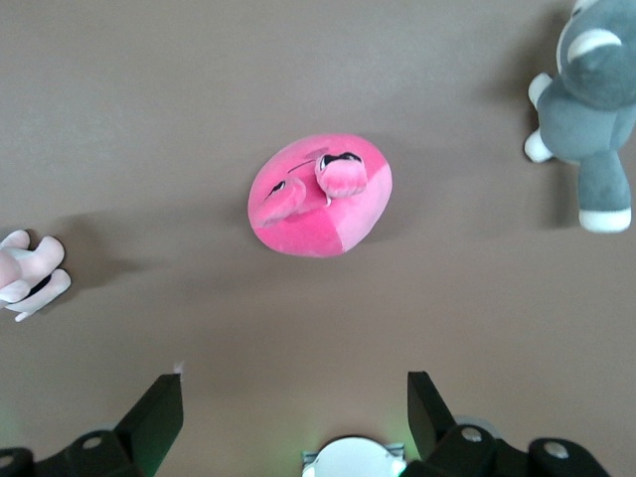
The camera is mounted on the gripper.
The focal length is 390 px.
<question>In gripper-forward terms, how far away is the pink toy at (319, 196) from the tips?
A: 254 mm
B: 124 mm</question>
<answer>A</answer>
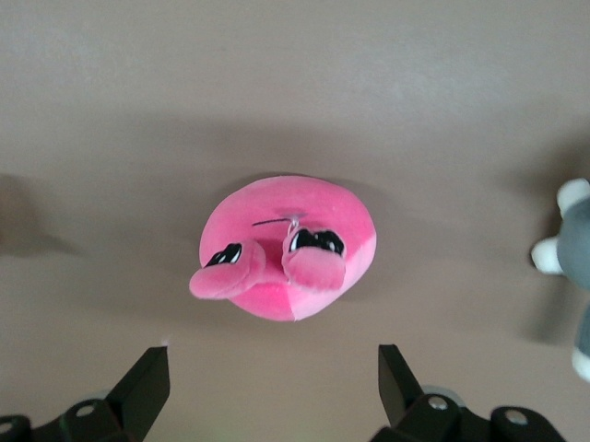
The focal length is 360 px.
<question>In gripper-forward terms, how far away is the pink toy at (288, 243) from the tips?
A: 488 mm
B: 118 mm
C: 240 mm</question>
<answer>B</answer>
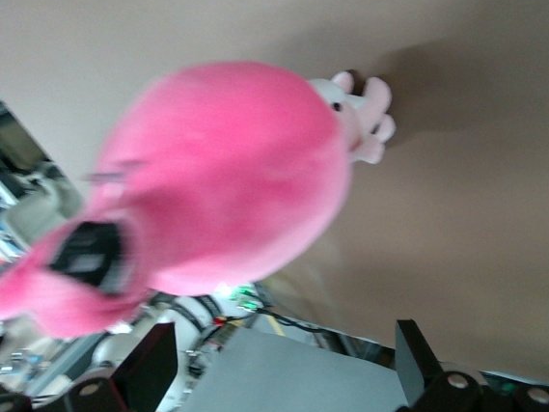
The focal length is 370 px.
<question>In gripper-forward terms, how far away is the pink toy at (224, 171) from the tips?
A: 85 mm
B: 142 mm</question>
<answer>A</answer>
